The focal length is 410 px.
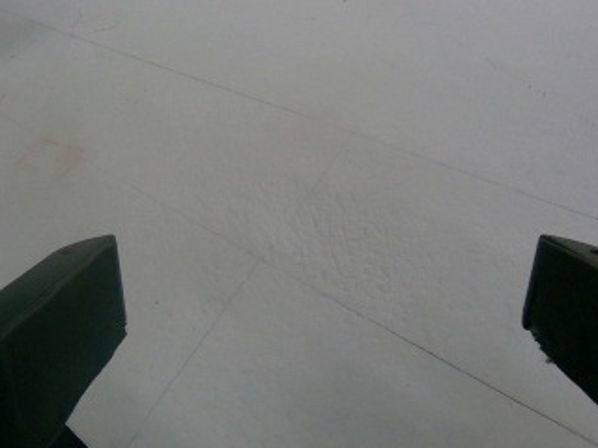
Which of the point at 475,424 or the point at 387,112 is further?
the point at 387,112

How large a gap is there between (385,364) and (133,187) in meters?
0.172

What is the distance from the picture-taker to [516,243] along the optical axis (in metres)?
0.191

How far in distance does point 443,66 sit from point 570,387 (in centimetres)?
19.0

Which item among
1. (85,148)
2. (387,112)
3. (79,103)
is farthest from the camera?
(79,103)

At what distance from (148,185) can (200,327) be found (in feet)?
0.320

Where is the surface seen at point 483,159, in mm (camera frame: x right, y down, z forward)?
(97, -34, 217)

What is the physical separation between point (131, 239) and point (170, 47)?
16.8 cm

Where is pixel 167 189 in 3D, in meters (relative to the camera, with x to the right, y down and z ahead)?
(-0.077, -0.020, 0.235)

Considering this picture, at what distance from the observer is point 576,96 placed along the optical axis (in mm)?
231

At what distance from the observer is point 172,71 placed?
29.2 centimetres

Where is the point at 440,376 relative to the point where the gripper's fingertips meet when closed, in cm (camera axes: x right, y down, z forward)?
(5.2, 5.5, 5.3)

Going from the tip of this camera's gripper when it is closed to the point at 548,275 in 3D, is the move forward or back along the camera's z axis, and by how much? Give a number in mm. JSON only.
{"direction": "back", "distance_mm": 26}

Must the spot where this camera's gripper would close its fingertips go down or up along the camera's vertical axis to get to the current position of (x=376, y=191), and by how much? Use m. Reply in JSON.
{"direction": "up", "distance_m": 0.024}

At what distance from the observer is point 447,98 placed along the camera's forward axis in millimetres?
242

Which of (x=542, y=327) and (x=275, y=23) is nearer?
(x=542, y=327)

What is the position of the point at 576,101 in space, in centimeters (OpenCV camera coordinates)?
(15.4, -6.8, 22.9)

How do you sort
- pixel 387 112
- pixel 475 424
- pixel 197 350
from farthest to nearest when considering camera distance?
pixel 387 112 > pixel 197 350 > pixel 475 424

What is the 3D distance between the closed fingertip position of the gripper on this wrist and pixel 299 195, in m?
0.110

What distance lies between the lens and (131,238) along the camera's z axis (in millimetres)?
222

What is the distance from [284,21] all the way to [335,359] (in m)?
0.248

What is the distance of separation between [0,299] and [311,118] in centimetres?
20.8

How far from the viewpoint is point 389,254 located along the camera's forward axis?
196mm

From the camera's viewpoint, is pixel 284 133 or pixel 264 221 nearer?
pixel 264 221

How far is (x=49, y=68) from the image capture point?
31.7 centimetres

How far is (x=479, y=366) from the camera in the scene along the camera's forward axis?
166mm

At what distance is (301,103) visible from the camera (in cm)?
25.6
